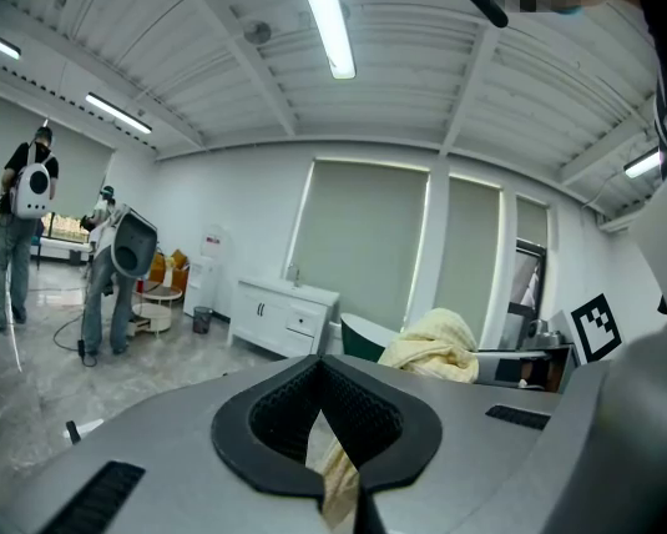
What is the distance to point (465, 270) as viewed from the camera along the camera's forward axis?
199.3 centimetres

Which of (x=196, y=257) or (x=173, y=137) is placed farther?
(x=173, y=137)

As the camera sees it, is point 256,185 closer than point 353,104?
No

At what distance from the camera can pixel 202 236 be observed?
7.078 ft

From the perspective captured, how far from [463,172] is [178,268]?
4.191 metres

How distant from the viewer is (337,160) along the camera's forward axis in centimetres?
232.1

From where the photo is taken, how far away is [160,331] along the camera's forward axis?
143.5cm

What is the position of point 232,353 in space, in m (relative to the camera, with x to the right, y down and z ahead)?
(-0.989, 0.874, 1.625)

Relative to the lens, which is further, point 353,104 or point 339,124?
point 339,124

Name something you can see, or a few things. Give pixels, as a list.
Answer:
- garment (436, 346)

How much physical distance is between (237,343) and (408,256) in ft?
7.121

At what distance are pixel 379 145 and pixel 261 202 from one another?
1.774 m

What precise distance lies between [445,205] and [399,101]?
1.267m

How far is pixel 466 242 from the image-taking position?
2.010 m

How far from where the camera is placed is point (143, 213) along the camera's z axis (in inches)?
115.15

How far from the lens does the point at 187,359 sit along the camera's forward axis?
1253 mm

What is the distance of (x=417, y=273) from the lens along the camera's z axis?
206.4 cm

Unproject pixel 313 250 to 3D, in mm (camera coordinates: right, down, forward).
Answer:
(-242, -207, 2291)
